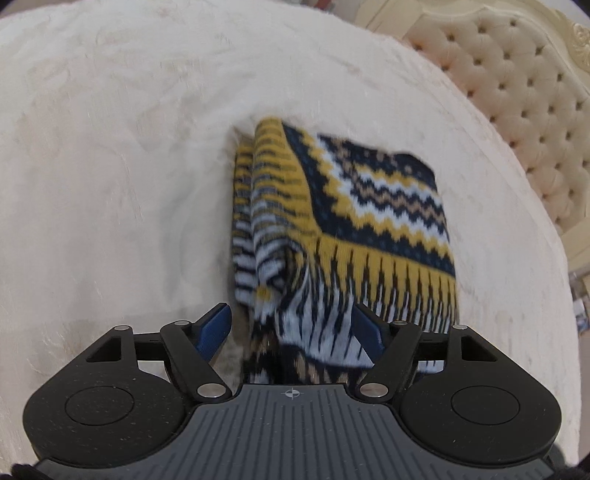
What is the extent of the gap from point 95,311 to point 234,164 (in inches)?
6.08

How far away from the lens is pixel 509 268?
436 mm

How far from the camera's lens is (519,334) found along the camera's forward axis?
35.5 cm

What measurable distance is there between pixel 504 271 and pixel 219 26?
2.121 feet

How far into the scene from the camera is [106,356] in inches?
3.02

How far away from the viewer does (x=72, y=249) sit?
0.129 metres

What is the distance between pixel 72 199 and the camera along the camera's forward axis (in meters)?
0.138

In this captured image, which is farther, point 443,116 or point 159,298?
point 443,116

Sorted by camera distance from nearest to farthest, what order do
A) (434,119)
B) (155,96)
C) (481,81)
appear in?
(155,96)
(434,119)
(481,81)

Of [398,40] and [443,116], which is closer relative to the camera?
[443,116]

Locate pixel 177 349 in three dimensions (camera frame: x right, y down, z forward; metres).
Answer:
(-0.036, 0.032, 0.080)

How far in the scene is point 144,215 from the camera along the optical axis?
0.534 ft

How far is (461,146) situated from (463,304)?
52.6 centimetres

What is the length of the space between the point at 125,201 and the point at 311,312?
0.472ft

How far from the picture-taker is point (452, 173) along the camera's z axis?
458 mm

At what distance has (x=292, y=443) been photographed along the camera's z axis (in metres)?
0.046

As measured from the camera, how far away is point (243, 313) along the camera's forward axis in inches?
6.63

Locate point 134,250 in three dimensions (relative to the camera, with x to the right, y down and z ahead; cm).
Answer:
(-9.6, 0.1, 15.1)

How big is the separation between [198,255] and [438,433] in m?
0.162

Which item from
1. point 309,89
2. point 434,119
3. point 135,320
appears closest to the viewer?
point 135,320

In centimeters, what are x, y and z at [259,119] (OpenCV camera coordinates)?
(-3.1, -13.1, 25.6)

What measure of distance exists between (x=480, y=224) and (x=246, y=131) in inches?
17.60

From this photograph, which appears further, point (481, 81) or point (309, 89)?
point (481, 81)
